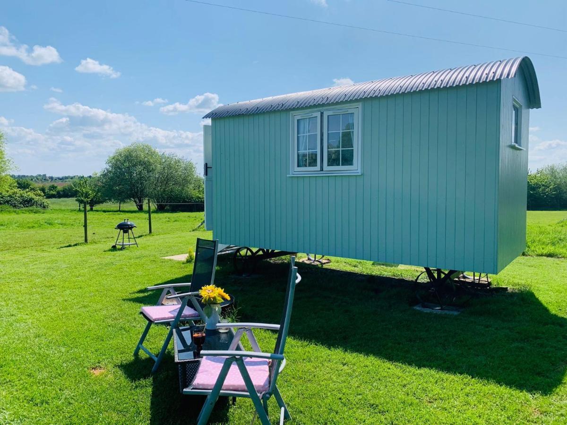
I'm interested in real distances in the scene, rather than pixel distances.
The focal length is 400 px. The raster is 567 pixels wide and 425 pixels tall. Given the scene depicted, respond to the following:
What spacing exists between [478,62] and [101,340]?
5.92 m

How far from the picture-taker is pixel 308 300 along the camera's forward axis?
6.15m

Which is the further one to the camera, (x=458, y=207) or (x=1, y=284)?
(x=1, y=284)

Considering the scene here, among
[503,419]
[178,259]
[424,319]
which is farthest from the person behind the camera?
[178,259]

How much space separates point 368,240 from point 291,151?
1981 millimetres

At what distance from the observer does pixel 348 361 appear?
3852mm

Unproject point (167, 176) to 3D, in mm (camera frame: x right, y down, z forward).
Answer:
(-10408, -3188, 35594)

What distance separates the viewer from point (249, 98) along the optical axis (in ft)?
25.5

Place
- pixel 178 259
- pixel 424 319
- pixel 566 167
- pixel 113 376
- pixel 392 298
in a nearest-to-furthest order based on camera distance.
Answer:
pixel 113 376 → pixel 424 319 → pixel 392 298 → pixel 178 259 → pixel 566 167

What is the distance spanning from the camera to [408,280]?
24.3ft

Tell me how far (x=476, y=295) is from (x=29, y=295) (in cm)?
710

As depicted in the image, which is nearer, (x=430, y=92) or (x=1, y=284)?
(x=430, y=92)

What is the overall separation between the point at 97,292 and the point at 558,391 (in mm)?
6248

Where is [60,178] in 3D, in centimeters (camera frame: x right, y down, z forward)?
(-3657, -561, 6525)

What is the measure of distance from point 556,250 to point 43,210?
27.7 m

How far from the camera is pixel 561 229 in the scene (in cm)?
1259

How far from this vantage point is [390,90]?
5.59 metres

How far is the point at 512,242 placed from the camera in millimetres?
5988

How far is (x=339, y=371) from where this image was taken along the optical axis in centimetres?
365

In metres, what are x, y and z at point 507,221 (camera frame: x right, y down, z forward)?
(3.15, 0.13, 5.59)

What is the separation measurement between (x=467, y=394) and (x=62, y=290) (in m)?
6.28

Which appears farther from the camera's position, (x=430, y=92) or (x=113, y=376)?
(x=430, y=92)

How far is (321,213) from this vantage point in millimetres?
6500
